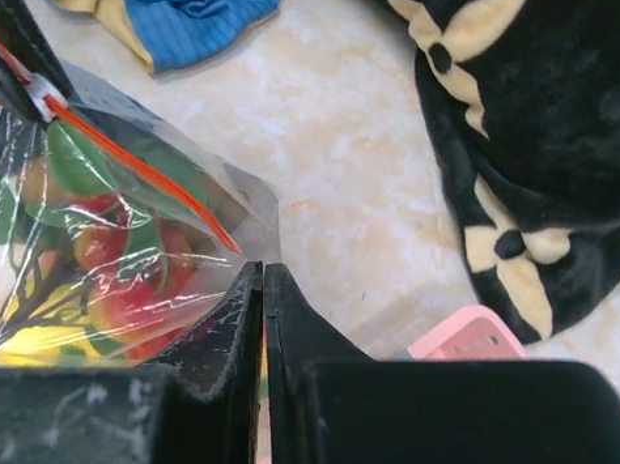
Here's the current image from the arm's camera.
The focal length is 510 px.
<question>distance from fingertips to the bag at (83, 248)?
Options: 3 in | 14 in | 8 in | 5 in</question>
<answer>3 in</answer>
